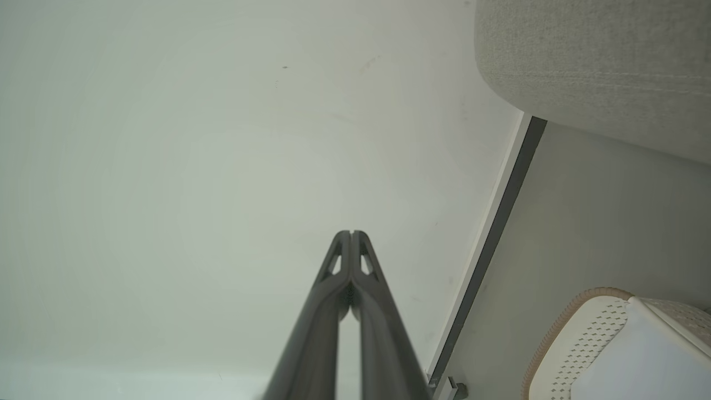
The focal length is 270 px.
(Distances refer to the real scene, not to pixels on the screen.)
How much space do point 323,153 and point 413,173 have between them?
22.4 centimetres

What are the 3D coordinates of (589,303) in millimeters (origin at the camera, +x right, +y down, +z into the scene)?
(332, 116, 371)

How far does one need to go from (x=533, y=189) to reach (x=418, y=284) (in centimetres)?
41.1

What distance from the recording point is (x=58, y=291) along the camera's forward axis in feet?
2.484

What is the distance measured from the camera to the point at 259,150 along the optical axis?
0.615m

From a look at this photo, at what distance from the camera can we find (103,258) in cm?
71.5

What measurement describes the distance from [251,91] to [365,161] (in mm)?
281

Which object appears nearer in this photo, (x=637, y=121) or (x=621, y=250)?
(x=637, y=121)

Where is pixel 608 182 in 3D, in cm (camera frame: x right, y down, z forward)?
(46.3, -7.1, 47.7)

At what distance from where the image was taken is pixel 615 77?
6.70 inches

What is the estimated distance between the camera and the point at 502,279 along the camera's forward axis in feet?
2.500

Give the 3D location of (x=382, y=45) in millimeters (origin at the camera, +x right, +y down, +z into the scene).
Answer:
(56, -346, 531)

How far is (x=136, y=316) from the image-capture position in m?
0.827

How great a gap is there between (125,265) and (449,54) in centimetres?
96.1

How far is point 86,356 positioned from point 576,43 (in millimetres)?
1444

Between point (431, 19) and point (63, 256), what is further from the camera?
point (63, 256)

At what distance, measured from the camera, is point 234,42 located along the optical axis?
1.673ft

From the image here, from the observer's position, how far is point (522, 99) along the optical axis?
294 mm

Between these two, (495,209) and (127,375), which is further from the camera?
(127,375)

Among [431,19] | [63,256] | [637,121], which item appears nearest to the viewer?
[637,121]

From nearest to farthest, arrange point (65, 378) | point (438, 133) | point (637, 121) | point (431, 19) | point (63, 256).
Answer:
point (637, 121)
point (431, 19)
point (438, 133)
point (63, 256)
point (65, 378)

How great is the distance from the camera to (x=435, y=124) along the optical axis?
0.614 metres

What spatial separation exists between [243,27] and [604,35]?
1.819 ft
